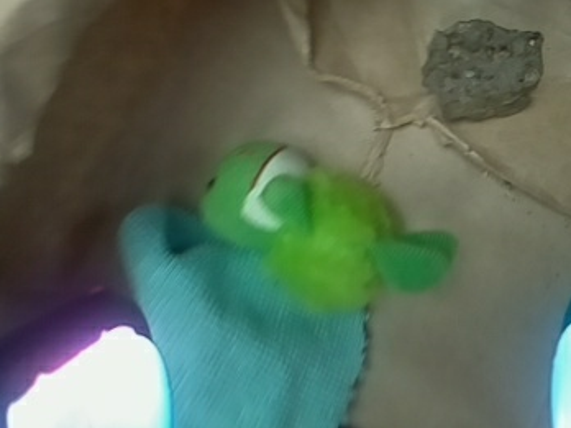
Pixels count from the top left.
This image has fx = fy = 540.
**Question:** If only the right half of the picture were kept, would the rock at 483,71 be cropped out?
**Answer:** No

**Question:** Suppose a bug flipped the camera feed horizontally. Would the green plush toy at 325,228 then show up to the right or left of the rock at 483,71?
**Answer:** Right

**Question:** With y measured upward from the image's bottom edge, which of the green plush toy at 325,228 or the rock at 483,71 comes first when sorting by y descending?
**Answer:** The rock

